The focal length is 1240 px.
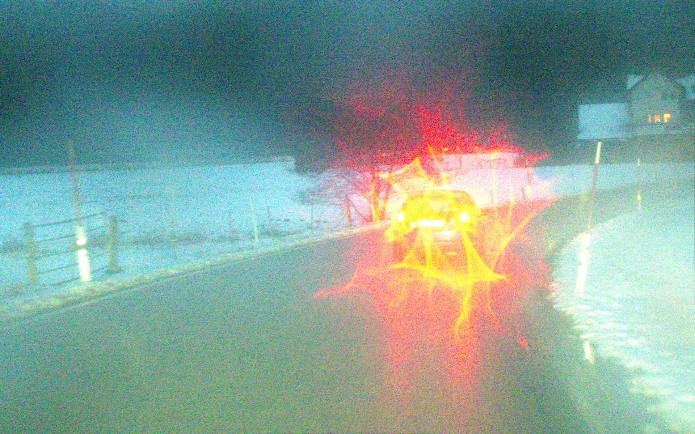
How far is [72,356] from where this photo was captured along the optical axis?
1143cm

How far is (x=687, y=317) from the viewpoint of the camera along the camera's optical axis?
15294mm

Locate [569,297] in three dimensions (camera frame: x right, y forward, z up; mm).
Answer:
(3270, 18070, -1228)

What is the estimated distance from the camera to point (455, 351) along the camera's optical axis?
11.9 metres

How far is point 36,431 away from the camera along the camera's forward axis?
7870mm

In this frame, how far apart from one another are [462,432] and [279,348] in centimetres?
439

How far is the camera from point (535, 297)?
712 inches

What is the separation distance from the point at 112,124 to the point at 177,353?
7945mm

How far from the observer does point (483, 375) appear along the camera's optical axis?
10.7 metres

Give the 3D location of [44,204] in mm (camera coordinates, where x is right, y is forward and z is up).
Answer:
(-4566, 18822, 124)

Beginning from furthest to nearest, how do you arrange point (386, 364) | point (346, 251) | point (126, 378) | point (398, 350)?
point (346, 251), point (398, 350), point (386, 364), point (126, 378)

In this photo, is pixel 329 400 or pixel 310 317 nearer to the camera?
pixel 329 400

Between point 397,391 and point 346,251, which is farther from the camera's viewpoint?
point 346,251

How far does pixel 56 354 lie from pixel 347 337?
3.25 meters

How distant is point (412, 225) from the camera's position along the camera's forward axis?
24242mm

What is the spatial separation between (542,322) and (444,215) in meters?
9.52

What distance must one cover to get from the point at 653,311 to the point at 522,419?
26.3 feet

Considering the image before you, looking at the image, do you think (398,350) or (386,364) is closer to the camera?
(386,364)

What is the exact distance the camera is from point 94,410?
28.1ft

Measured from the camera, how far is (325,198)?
68248 mm

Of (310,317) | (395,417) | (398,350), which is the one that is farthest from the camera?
(310,317)

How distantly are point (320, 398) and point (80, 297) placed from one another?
8.87 meters

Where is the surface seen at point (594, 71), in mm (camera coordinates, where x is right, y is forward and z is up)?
(3564, 17734, 2004)
